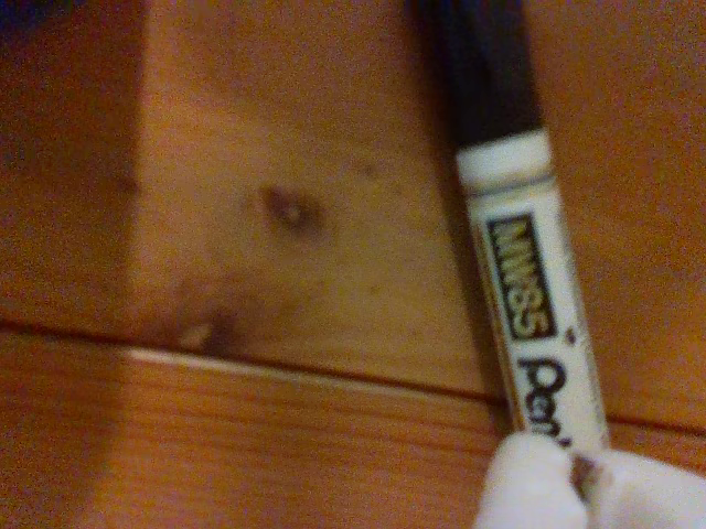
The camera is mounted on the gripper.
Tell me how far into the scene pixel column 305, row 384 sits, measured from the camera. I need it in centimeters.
7.0 cm.

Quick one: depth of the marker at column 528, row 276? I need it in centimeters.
6.6 cm.

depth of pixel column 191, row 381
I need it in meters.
0.067 m.

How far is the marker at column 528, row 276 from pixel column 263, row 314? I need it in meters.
0.065 m.

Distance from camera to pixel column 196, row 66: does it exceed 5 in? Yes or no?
No.

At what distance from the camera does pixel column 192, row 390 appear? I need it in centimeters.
6.7 cm.

